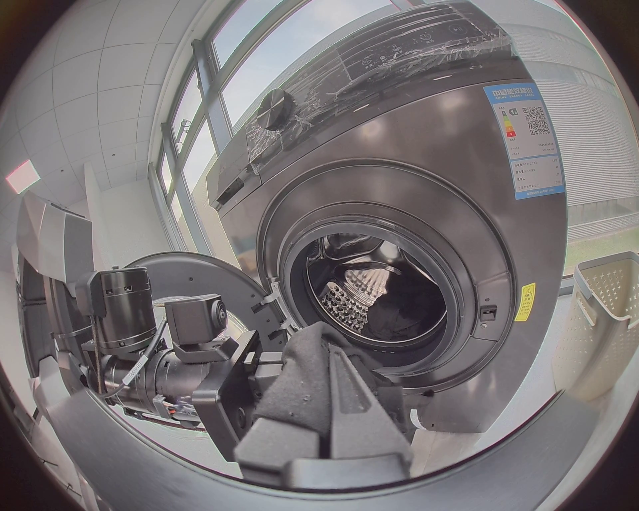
Of the surface at 262,304 and the surface at 312,110, the lower depth value goes to the surface at 312,110.
The surface at 385,216 appears at a camera distance of 19 centimetres.
Straight-line distance, the surface at 283,326 to the surface at 262,304: 8 centimetres.
The distance from the camera to the surface at 186,222 is 204 centimetres.
The camera is separated from the surface at 283,326 by 38 centimetres.
The z-distance from the camera to the surface at 436,349 is 22 centimetres.
The estimated distance from the surface at 385,216 to the surface at 436,349 is 22 centimetres.
